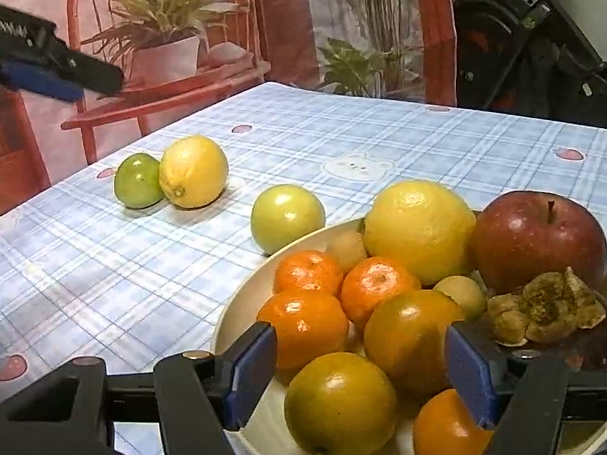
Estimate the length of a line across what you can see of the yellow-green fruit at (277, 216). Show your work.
Real size ≈ 4.5 cm
Opposite edges: (251, 231), (316, 196)
Apparent size = √((316 - 251)² + (231 - 196)²) = 74 px
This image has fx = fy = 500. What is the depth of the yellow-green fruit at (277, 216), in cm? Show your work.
Distance from the camera = focal length × real size / apparent size = 500 × 4.5 / 74 = 30.4 cm
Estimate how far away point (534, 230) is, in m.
0.213
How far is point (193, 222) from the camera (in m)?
0.367
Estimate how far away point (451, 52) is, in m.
1.250
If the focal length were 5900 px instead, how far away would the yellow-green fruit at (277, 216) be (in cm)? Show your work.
Distance from the camera = focal length × real size / apparent size = 5900 × 4.5 / 74 = 358.8 cm
